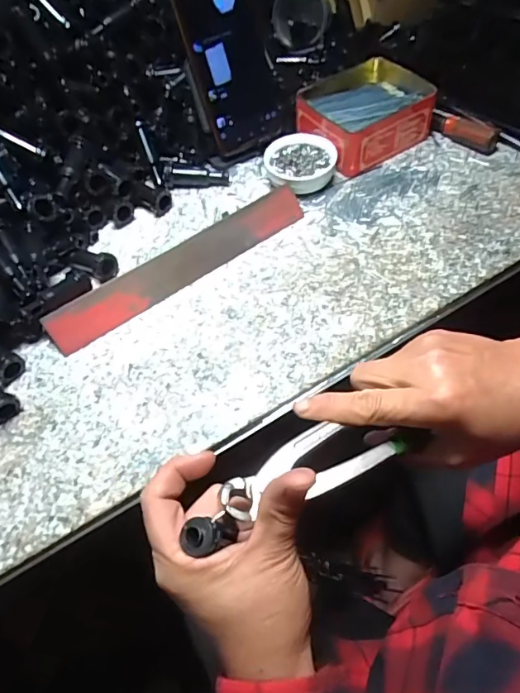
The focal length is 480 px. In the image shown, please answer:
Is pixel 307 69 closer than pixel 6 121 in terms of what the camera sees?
No

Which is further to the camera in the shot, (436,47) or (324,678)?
(436,47)

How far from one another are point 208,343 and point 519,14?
501 mm

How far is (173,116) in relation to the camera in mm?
534

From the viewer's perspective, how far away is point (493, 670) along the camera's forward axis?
0.199 m

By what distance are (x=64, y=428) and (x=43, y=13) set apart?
39.8 centimetres

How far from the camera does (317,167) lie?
50.7 centimetres

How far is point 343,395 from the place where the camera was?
27.2 cm

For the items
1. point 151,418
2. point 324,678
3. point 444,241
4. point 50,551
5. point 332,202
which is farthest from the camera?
point 332,202

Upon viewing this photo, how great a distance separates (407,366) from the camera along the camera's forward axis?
10.53 inches

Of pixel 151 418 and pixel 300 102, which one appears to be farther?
pixel 300 102

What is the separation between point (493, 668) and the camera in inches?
7.85

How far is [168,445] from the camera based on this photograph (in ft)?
1.155

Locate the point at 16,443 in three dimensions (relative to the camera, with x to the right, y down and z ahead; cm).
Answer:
(-18.5, 7.5, 36.5)

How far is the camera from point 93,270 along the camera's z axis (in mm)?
445

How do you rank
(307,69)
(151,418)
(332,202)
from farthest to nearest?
(307,69) > (332,202) > (151,418)

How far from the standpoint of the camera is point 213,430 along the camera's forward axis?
1.168 ft

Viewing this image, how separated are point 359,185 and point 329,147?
0.050 meters

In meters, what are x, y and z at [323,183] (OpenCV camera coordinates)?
(0.065, -0.164, 0.498)

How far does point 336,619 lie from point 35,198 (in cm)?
46.5

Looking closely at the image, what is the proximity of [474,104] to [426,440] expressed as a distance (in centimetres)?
45.6

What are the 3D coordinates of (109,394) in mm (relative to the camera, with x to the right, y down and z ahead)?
(-120, 39, 384)

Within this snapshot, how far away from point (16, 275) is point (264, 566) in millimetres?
326
